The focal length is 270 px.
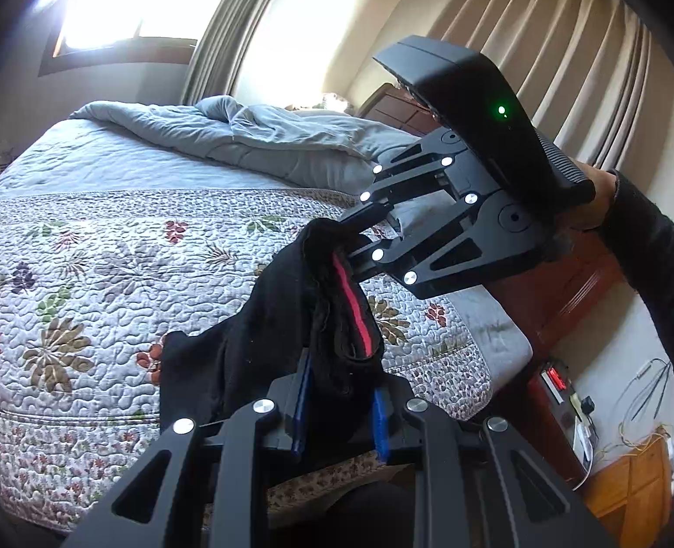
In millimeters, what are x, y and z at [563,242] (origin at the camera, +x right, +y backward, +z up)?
(187, -161, 28)

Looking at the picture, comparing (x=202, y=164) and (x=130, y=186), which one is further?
(x=202, y=164)

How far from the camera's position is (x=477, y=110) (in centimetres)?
6.9

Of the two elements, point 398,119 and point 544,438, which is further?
point 398,119

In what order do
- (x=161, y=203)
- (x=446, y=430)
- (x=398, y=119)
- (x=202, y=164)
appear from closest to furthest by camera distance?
(x=446, y=430) < (x=161, y=203) < (x=202, y=164) < (x=398, y=119)

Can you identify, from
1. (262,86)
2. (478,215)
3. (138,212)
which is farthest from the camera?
(262,86)

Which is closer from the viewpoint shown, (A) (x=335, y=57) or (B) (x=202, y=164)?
(B) (x=202, y=164)

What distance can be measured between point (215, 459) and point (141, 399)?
313 mm

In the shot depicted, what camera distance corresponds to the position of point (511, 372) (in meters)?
0.638

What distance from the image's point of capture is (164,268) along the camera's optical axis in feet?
1.397

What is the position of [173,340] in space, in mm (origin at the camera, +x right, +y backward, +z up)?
(-216, -299, -85)

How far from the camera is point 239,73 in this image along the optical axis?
4.599ft

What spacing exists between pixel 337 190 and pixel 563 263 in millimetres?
893

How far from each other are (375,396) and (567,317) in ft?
3.405

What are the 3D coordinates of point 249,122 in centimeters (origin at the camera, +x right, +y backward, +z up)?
(-35.8, -92.9, 62.1)

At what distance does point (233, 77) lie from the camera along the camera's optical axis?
54.38 inches

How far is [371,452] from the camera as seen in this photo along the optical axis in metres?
0.329

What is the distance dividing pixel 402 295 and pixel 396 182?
1.666 feet

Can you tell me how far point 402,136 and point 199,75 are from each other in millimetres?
1432

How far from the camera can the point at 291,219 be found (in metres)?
0.725

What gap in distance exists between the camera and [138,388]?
0.260 metres

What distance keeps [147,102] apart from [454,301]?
2.228 m

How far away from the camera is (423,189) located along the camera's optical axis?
0.173 meters
